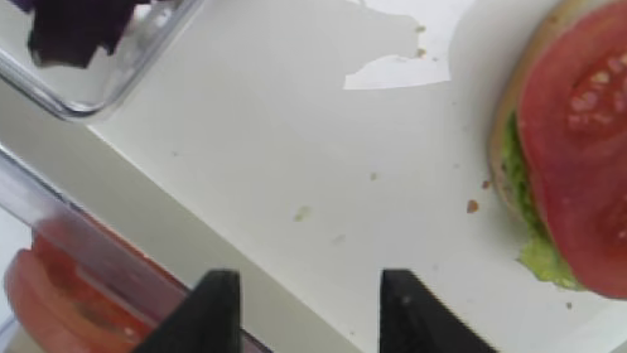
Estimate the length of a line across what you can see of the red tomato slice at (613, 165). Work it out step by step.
Physical span ≈ 7.9 cm
Opposite edges: (613, 4), (613, 296)
Span in the image = 296 - 4 = 292 px
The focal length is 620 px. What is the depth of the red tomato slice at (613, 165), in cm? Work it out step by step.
Distance = focal length × physical span / span in the image = 620 × 7.9 / 292 = 16.8 cm
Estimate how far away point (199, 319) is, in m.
0.10
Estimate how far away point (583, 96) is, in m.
0.16
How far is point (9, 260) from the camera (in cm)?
20.1
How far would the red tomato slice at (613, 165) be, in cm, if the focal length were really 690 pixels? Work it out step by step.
Distance = focal length × physical span / span in the image = 690 × 7.9 / 292 = 18.7 cm
